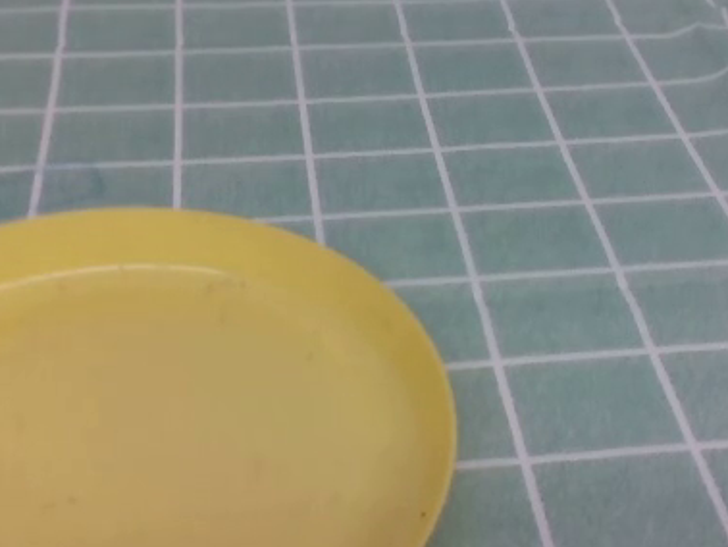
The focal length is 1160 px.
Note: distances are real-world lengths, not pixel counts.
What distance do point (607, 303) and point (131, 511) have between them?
0.154 m

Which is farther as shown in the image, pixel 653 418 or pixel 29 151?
pixel 29 151

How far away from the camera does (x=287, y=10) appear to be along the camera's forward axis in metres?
0.489

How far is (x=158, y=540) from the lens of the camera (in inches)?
11.16

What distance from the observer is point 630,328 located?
34.4 centimetres

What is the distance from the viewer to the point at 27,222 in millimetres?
355

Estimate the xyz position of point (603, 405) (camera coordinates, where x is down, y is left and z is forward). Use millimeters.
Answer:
(37, -67, 319)

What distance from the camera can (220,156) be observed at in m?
0.408

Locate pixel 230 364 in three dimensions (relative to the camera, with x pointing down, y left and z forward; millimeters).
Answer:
(26, 38, 330)

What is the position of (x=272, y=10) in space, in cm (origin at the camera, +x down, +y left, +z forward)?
(-10.9, 3.8, 48.9)

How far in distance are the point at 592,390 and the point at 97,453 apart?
0.135 metres

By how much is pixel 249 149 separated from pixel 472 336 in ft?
0.393

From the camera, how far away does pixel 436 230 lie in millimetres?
379

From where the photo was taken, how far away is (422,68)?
45.8 cm

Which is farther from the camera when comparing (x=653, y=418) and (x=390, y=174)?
(x=390, y=174)

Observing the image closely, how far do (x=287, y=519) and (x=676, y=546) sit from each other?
97mm

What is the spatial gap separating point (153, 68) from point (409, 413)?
0.203 meters

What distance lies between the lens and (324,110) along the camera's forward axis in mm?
433

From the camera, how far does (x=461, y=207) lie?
389 millimetres

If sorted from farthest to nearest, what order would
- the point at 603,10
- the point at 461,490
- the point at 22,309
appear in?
the point at 603,10 → the point at 22,309 → the point at 461,490

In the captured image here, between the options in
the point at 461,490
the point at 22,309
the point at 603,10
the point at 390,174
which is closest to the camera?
the point at 461,490

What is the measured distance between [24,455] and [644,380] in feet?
0.557
